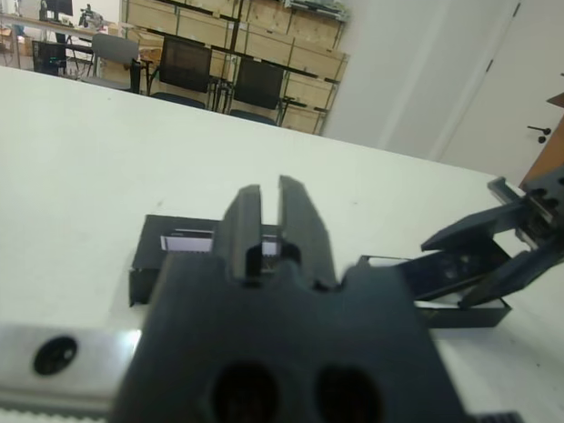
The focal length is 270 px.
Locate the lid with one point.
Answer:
[175, 251]

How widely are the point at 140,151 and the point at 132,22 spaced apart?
8.627ft

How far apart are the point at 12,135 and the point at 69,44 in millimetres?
3267

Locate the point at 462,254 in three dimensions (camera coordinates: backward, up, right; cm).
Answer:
(-20.3, -3.1, 13.1)

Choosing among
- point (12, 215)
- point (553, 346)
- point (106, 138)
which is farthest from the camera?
point (106, 138)

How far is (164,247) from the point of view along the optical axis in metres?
0.148

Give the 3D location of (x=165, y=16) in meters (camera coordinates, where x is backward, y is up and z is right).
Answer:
(-2.173, 1.625, -0.973)

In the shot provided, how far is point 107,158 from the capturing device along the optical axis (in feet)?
0.917

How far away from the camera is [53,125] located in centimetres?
31.5

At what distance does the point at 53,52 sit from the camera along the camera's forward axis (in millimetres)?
2462

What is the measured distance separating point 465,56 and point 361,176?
8.565ft

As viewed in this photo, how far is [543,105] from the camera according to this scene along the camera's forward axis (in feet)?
6.103

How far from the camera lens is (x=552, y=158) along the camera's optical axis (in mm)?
1695

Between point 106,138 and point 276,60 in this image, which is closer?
point 106,138

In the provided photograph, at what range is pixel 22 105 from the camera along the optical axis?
1.139ft

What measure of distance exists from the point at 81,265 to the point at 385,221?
0.304 m

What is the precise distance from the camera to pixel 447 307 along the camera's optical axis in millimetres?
187

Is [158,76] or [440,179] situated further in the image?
[158,76]
